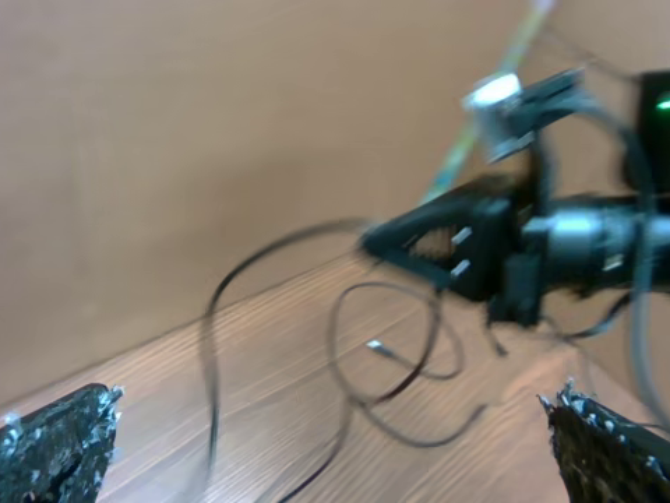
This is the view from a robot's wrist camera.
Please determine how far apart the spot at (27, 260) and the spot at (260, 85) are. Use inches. 11.5 inches.
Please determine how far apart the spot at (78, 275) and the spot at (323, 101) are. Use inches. 13.7 inches.
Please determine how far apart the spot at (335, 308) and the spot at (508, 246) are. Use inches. 21.8 inches.
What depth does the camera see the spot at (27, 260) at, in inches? 17.3 inches.
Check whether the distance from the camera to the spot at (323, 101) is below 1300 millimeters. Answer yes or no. Yes.
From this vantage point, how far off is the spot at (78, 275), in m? 0.494 meters.
